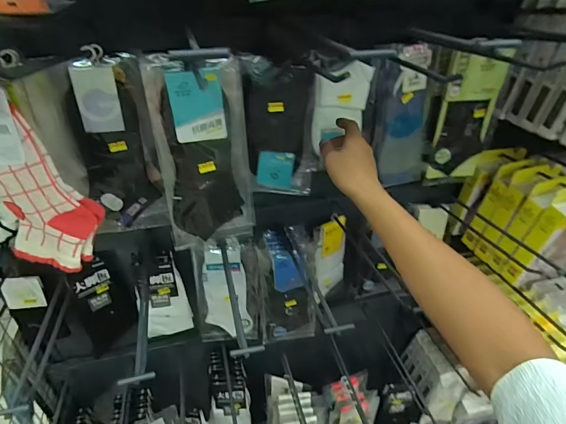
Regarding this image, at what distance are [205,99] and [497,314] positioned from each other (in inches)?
15.27

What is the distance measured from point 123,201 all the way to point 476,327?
49.6 cm

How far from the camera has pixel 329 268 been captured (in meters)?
0.836

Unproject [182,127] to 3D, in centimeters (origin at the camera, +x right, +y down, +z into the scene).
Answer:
(-12.9, -11.0, 46.2)

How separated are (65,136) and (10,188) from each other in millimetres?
114

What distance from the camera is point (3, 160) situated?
0.382 metres

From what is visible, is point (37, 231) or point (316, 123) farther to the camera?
point (316, 123)

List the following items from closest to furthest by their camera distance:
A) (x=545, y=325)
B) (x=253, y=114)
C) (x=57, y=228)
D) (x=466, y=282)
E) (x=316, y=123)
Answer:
(x=466, y=282) < (x=57, y=228) < (x=253, y=114) < (x=316, y=123) < (x=545, y=325)

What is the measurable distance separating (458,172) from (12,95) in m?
0.704

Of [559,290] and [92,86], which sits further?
[559,290]

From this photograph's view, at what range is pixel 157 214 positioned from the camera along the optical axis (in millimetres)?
632

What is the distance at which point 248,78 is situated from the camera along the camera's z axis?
0.515 meters

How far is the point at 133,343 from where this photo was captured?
2.666ft

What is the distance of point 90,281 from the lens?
26.46 inches

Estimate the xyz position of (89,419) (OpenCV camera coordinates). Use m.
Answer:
(-0.416, 0.446, 0.769)

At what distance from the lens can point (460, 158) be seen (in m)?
0.683

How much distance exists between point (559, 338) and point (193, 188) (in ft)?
2.566

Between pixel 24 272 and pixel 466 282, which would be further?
pixel 24 272

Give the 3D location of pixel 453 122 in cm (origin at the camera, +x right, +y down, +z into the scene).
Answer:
(30.5, -15.9, 64.1)

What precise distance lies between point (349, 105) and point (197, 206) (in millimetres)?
299

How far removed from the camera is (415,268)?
1.265 feet

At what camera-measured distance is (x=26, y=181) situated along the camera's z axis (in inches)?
15.63

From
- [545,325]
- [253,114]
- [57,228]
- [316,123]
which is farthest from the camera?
[545,325]
